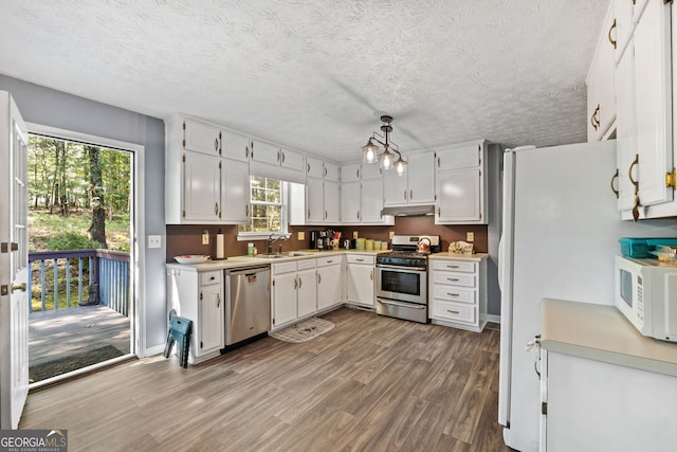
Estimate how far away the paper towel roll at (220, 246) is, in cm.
348.4
